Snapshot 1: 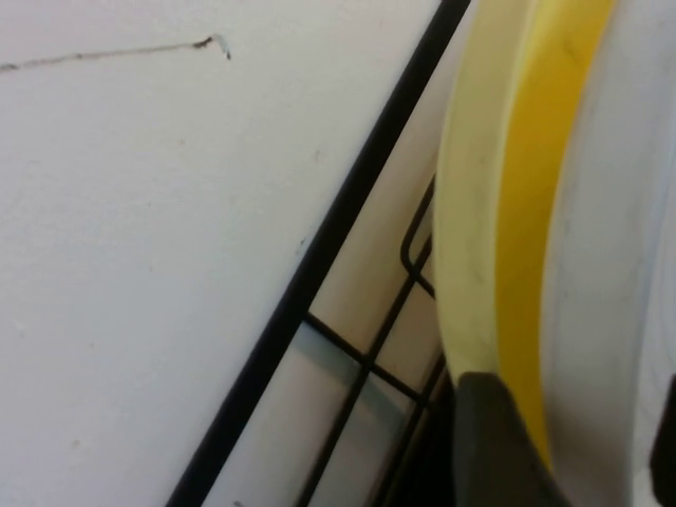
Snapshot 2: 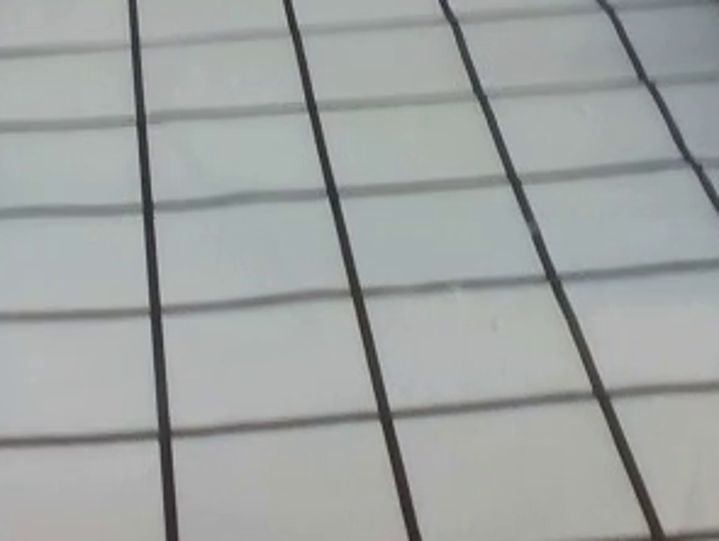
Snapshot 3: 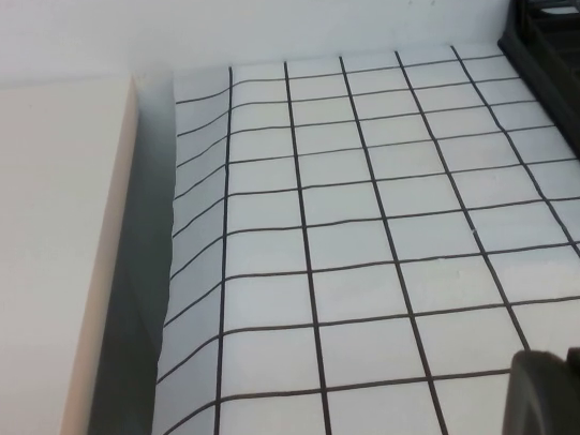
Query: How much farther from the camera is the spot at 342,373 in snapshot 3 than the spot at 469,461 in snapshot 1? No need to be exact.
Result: 23 centimeters
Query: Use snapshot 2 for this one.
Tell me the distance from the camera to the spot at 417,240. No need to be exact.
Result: 38 centimeters
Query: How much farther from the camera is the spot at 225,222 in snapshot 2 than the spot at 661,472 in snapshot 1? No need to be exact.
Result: 27 centimeters
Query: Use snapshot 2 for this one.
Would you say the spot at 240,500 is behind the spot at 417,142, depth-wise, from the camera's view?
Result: nope
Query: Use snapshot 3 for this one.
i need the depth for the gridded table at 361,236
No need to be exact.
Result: 39 centimeters
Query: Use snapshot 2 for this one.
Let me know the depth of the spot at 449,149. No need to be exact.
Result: 41 centimeters
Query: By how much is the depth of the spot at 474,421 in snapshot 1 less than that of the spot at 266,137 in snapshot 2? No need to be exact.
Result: 32 centimeters
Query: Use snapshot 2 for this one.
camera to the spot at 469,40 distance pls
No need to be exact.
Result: 46 centimeters
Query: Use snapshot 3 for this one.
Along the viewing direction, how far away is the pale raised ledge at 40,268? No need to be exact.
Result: 39 centimeters
